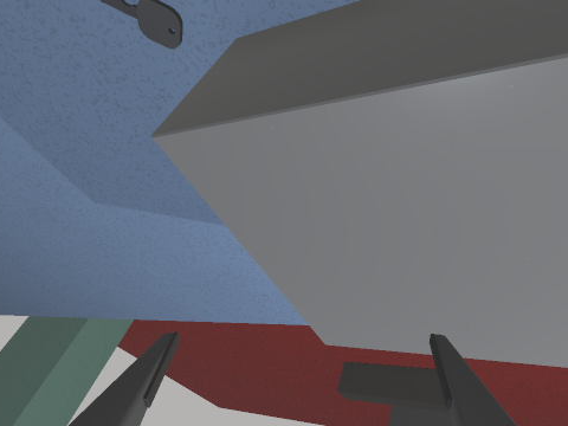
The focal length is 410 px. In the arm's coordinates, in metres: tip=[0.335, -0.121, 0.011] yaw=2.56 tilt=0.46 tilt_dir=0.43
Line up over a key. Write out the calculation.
Key: pixel (154, 20)
Where the gripper would land: (344, 219)
Error right in the picture ~ -0.134 m
Error up in the picture ~ 0.031 m
Picture right, in the arm's axes = (cos(yaw), sin(yaw)) = (cos(2.56), sin(2.56)) = (-0.836, 0.549)
Picture up, in the arm's axes = (-sin(yaw), cos(yaw)) = (-0.549, -0.836)
Move = error right * picture right + error up * picture up = -0.134 * (-0.836, 0.549) + 0.031 * (-0.549, -0.836) = (0.095, -0.099) m
New position = tip + move = (0.335, -0.121) + (0.095, -0.099) = (0.430, -0.220) m
Length of the move = sqrt(0.095**2 + (-0.099)**2) = 0.137 m
Lined up before the move (within 0.02 m)? 0.137 >= 0.02, so no
